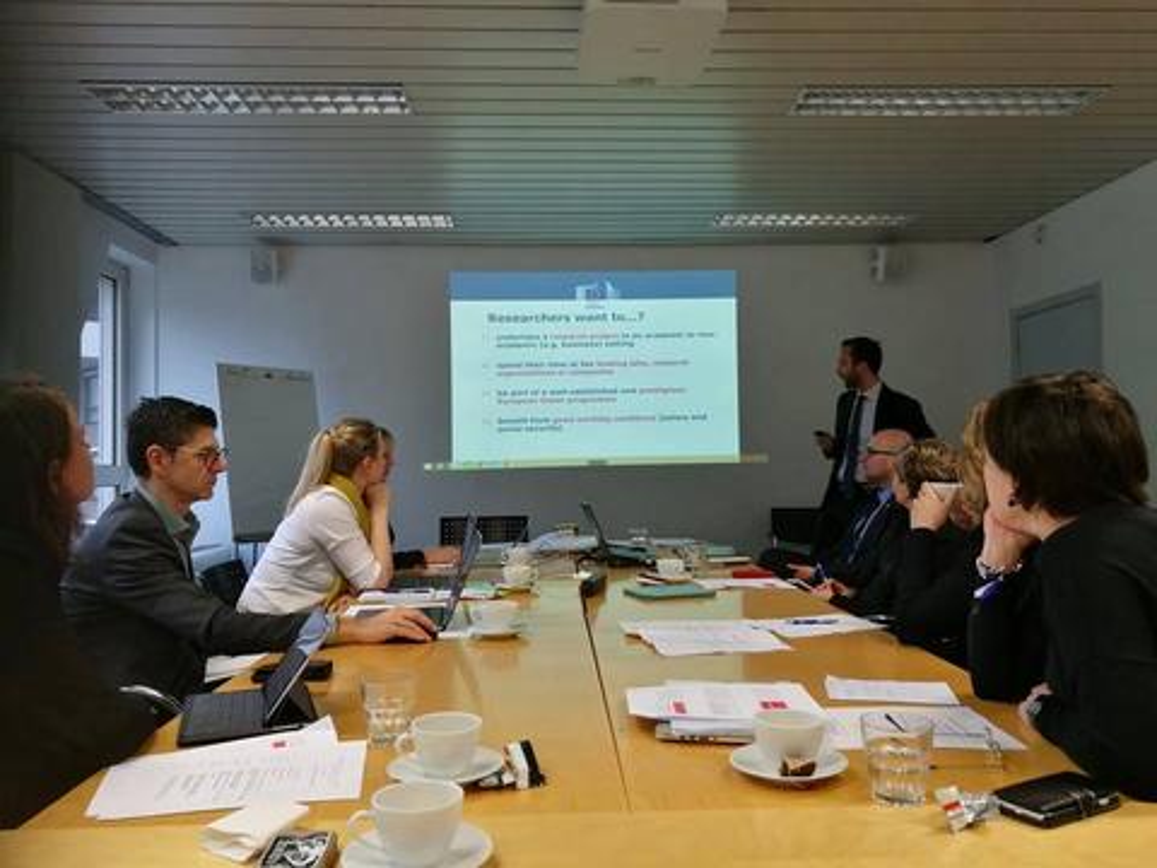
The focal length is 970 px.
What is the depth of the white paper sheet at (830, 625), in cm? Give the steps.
Opposite edges: (762, 622), (884, 625)
True span ≈ 30.7 cm
Span in pixels = √((884 − 762)² + (625 − 622)²) = 122 px
Depth = focal length × true span / span in pixels = 970 × 30.7 / 122 = 244.1 cm
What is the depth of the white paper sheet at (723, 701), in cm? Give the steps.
Opposite edges: (625, 701), (816, 701)
True span ≈ 32.2 cm
Span in pixels = 816 − 625 = 191 px
Depth = focal length × true span / span in pixels = 970 × 32.2 / 191 = 163.5 cm
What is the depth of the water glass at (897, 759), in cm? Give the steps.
Opposite edges: (901, 713), (901, 805)
True span ≈ 11.9 cm
Span in pixels = 805 − 713 = 92 px
Depth = focal length × true span / span in pixels = 970 × 11.9 / 92 = 125.5 cm
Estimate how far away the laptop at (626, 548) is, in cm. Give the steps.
Opposite edges: (580, 506), (652, 561)
True span ≈ 36.9 cm
Span in pixels = √((652 − 580)² + (561 − 506)²) = 91 px
Depth = focal length × true span / span in pixels = 970 × 36.9 / 91 = 393.3 cm
